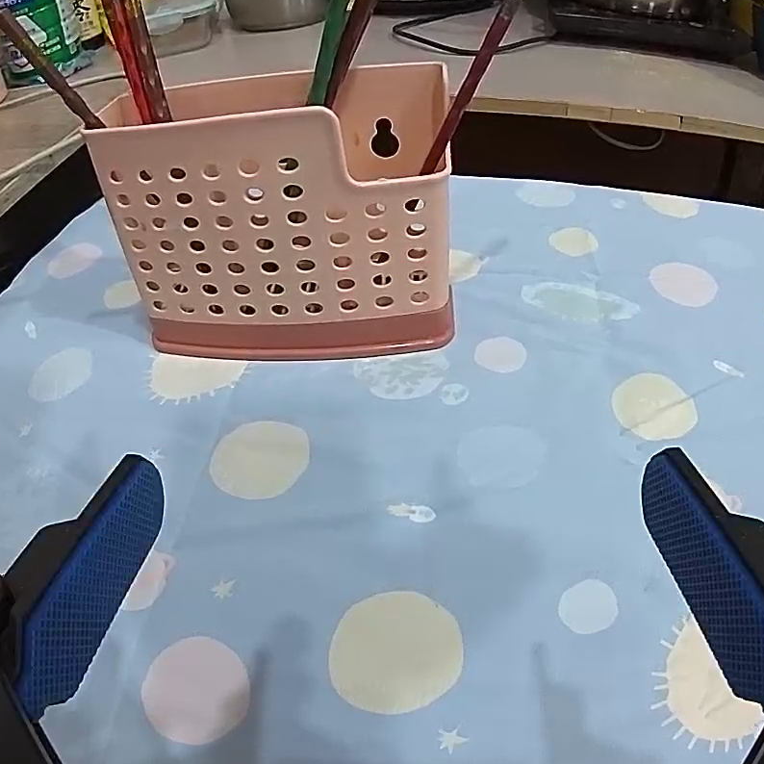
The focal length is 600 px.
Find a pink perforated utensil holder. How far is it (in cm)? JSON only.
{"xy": [280, 228], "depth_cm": 29.0}
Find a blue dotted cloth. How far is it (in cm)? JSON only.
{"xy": [402, 653], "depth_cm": 20.6}
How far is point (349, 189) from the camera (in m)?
0.28
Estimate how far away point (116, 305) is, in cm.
38.4
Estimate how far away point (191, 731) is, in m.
0.18
